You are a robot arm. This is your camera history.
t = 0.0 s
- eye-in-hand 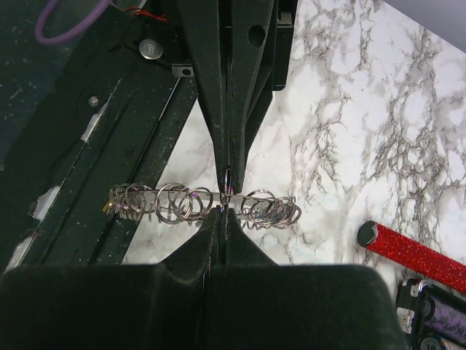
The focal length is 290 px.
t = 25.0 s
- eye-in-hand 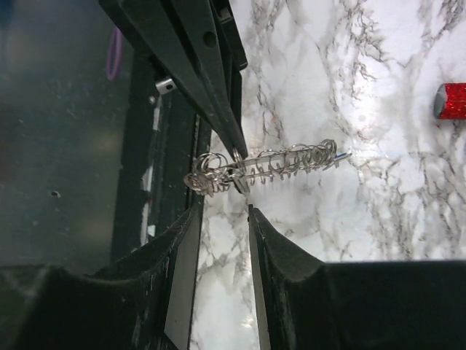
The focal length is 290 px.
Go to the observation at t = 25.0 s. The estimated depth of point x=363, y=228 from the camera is 34.3 centimetres.
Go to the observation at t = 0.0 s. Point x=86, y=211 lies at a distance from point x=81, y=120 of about 10.6 centimetres.
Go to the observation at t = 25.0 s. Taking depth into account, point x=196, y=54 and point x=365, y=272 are 17.5 centimetres apart.
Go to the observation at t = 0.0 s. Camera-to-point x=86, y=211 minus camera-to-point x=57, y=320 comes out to 28.2 centimetres.
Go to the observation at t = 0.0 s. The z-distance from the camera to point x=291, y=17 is 16.1 centimetres.
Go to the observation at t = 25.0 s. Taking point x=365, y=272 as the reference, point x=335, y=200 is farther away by 32.4 centimetres.
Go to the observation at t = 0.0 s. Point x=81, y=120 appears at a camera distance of 33.0 centimetres.
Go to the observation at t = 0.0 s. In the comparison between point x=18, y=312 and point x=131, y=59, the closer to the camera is point x=18, y=312.
